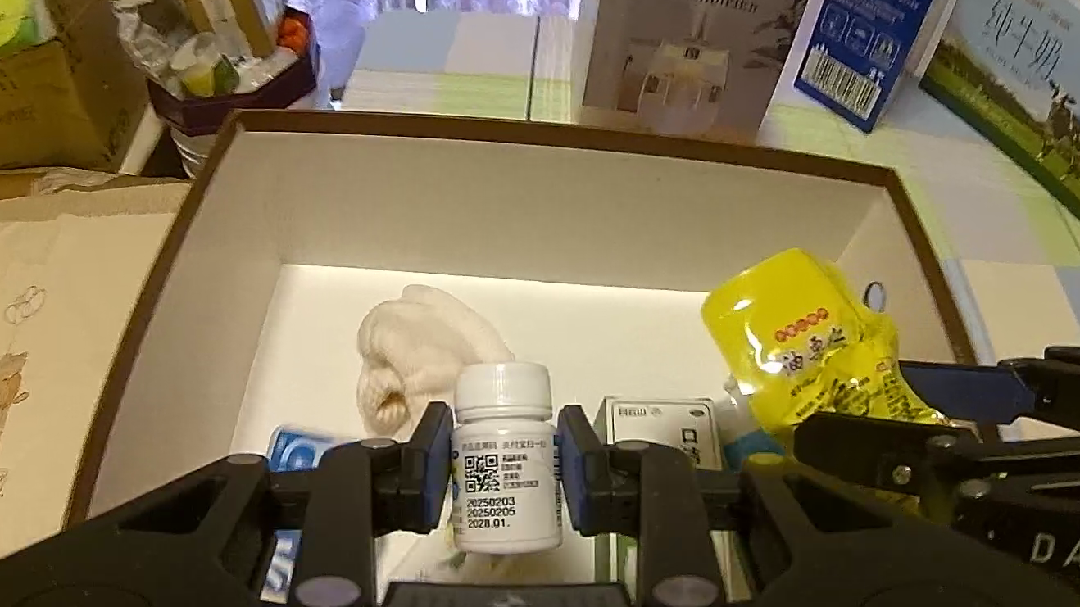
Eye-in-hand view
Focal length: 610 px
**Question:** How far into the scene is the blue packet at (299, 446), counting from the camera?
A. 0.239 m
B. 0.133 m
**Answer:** A

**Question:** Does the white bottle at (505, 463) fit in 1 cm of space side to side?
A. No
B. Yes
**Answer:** A

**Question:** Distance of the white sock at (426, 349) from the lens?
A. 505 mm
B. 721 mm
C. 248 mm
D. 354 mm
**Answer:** C

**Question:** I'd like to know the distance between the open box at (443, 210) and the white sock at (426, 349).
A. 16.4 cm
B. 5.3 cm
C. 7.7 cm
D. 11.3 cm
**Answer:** C

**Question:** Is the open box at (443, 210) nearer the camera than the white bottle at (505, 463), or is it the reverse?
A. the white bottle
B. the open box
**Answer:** A

